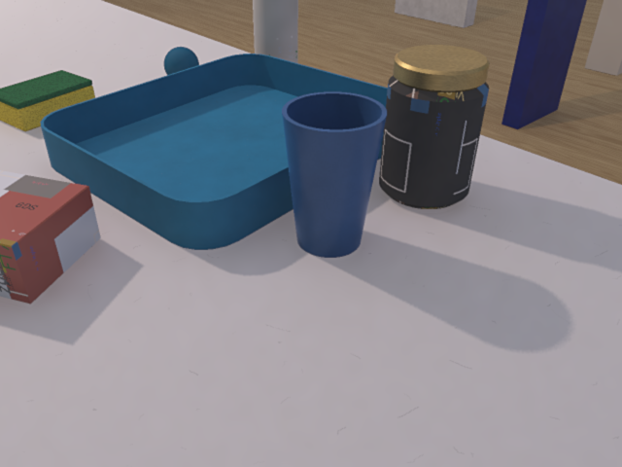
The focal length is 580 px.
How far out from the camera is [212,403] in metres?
0.298

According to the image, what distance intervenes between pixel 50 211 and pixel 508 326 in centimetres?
29.6

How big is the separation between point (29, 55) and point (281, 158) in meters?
0.492

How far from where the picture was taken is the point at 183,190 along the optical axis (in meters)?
0.476

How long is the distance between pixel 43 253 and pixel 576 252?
1.190 feet

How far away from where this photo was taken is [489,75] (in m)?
2.593

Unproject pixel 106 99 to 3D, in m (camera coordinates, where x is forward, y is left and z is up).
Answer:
(0.557, 0.202, 0.132)

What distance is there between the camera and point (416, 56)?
16.77 inches

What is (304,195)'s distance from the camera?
0.379 m

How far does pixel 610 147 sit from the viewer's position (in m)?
1.992

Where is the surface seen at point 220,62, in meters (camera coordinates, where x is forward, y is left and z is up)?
(0.652, 0.104, 0.195)

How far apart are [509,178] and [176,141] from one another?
308 mm

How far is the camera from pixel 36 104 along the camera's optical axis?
577 millimetres

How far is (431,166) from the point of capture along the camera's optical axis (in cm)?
43.4

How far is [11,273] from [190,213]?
11.9cm

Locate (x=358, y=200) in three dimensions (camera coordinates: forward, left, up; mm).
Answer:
(381, -31, 21)

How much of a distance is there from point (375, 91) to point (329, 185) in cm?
25.0

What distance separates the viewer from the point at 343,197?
0.373 meters
